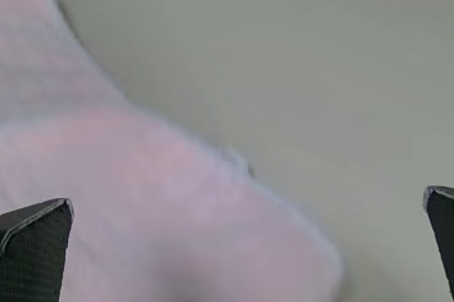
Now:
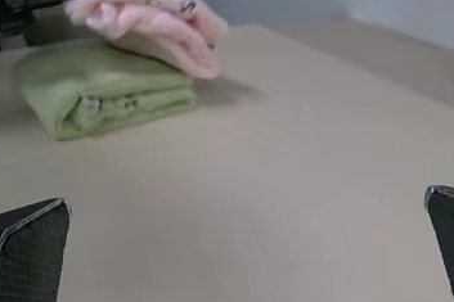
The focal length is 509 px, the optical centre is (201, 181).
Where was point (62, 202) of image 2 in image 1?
on the gripper
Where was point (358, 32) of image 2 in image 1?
out of view
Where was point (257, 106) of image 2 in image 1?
out of view
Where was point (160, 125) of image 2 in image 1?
out of view
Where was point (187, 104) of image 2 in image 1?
out of view
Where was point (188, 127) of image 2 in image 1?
out of view
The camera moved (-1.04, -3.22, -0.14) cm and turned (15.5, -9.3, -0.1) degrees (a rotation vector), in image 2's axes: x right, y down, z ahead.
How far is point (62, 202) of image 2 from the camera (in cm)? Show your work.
In image 1: it moves with the camera, so can't triangulate
Depth ≈ 9.6 cm
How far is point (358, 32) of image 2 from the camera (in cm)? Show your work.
In image 1: out of view, so can't triangulate
Depth ≈ 83.2 cm
